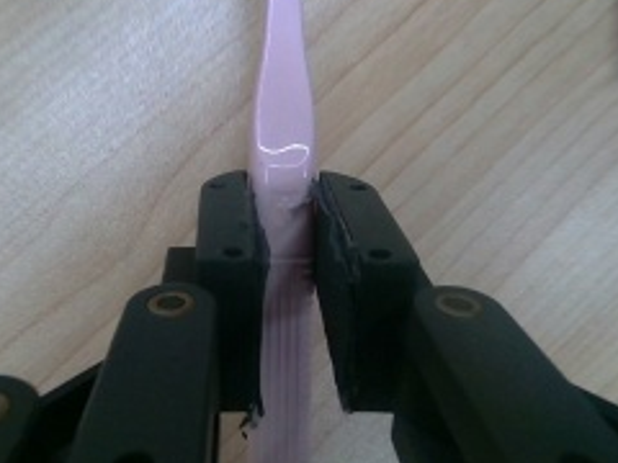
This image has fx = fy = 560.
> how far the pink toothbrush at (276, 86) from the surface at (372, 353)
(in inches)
2.0 inches
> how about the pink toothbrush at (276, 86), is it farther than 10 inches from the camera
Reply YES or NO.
NO
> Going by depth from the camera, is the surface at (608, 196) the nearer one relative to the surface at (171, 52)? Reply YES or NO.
NO
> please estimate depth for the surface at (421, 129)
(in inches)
5.5 inches
